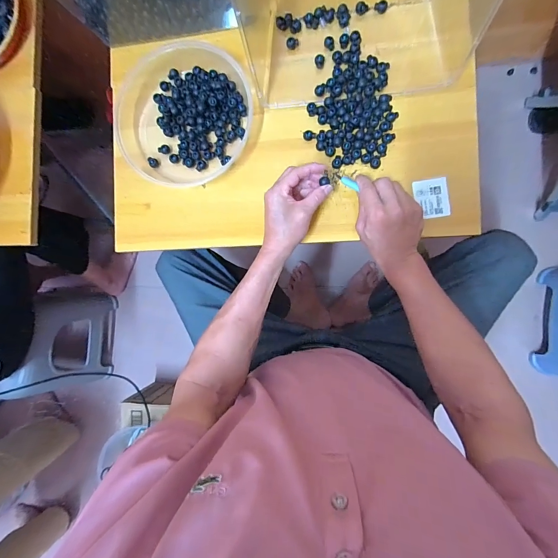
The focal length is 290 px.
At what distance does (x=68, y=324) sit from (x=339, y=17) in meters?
1.01

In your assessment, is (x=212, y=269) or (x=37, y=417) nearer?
(x=212, y=269)

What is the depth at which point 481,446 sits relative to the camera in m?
0.32

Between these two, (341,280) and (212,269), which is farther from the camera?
(341,280)

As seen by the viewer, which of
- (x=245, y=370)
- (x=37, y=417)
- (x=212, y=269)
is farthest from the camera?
(x=37, y=417)

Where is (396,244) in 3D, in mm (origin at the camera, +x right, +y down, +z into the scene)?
(161, -47, 401)

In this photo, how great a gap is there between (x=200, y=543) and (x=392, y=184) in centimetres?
43.0

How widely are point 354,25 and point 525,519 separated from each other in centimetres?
64.0

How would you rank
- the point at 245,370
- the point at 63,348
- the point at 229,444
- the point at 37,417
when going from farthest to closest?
the point at 37,417, the point at 63,348, the point at 245,370, the point at 229,444

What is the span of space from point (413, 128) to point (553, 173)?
69.9cm

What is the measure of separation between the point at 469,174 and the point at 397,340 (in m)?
0.30

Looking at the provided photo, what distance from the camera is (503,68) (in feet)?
2.93

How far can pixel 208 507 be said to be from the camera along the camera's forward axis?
0.704 ft

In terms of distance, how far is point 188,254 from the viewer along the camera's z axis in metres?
0.64

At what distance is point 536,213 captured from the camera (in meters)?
0.87

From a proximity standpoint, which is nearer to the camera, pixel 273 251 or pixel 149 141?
pixel 273 251

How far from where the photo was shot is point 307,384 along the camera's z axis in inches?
14.04

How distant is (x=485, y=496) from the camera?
22.4 cm

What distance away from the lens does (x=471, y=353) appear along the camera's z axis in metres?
0.36

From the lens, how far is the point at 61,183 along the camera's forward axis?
2.681 feet

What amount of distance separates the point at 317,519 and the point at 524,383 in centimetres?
128.8

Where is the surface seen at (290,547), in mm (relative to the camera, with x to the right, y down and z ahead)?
(7, 168, 182)

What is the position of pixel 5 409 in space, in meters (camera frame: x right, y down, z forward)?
(-1.166, 0.555, 1.244)
